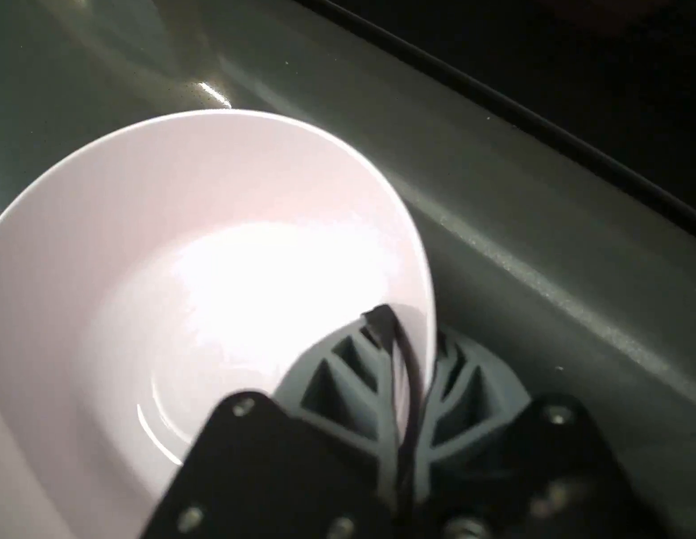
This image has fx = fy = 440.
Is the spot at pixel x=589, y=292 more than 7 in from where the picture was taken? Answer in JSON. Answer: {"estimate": false}
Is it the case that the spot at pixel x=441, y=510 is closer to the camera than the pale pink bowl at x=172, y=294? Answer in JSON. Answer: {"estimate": true}
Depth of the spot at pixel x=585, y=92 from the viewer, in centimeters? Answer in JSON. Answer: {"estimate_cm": 13.0}
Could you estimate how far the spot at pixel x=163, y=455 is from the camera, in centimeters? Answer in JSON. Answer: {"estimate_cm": 13.2}
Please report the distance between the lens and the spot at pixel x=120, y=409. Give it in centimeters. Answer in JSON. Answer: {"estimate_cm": 13.2}
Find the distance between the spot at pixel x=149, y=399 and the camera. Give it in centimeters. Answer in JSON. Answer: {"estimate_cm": 13.5}
